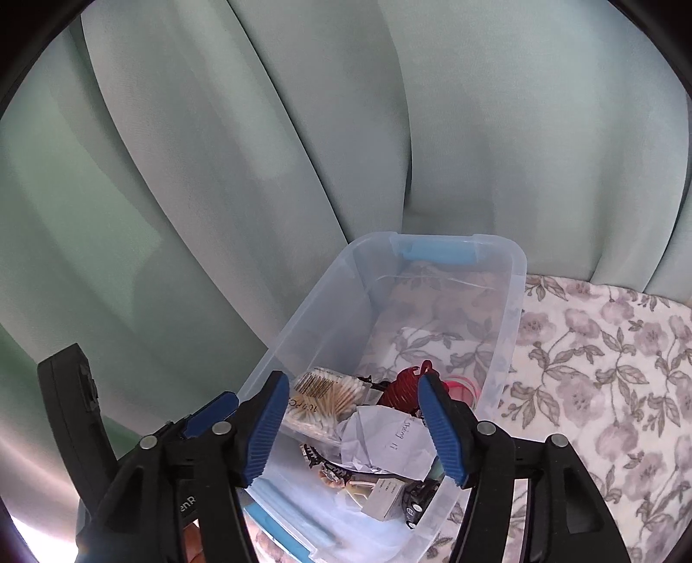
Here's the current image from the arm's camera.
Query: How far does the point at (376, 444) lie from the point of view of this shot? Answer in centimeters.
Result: 19.3 centimeters.
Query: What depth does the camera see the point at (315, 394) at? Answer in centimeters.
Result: 23.5 centimeters.
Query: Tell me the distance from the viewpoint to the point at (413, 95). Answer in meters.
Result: 0.196 meters.
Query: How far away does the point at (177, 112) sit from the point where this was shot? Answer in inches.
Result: 6.3 inches.
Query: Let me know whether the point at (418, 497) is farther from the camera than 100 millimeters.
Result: Yes.
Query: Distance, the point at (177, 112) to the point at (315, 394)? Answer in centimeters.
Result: 30.5 centimeters.
